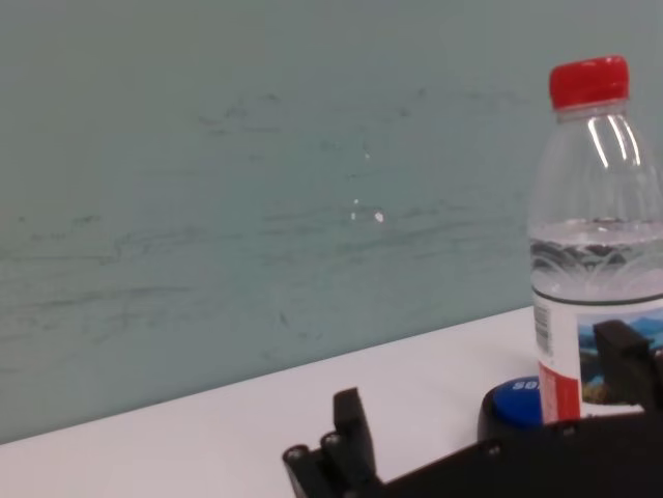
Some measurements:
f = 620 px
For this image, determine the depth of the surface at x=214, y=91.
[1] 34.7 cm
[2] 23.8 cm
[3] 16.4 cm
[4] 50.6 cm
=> 4
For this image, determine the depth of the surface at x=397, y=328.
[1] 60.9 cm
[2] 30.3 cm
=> 1
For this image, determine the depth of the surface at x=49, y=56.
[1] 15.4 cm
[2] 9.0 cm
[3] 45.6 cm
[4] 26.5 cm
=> 3
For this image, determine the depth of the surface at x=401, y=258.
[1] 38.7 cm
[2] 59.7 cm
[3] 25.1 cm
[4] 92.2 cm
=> 2
